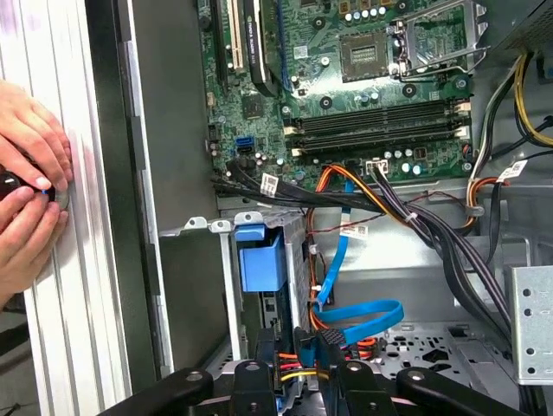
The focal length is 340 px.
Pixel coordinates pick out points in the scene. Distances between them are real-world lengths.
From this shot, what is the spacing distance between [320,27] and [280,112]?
0.284 ft

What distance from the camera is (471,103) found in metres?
0.31

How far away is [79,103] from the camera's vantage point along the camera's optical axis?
410 mm

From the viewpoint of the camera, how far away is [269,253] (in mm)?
202

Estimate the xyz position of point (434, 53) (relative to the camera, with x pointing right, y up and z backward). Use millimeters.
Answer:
(140, 137, -303)

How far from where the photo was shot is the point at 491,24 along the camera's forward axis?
262 mm

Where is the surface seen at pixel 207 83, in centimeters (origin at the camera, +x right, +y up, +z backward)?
(-7.1, 12.7, -35.1)

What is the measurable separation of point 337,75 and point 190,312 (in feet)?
0.82

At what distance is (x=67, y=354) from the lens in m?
0.43

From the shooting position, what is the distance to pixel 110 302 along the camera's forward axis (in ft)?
1.36

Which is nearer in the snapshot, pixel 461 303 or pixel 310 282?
pixel 461 303

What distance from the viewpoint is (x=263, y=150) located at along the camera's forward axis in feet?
1.12

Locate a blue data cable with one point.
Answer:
(381,324)

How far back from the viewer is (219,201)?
365 millimetres

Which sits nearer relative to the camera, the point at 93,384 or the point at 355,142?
the point at 355,142

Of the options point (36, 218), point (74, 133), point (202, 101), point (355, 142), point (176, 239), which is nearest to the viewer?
point (176, 239)

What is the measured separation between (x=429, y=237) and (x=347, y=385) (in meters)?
0.18

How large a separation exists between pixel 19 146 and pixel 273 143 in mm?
281
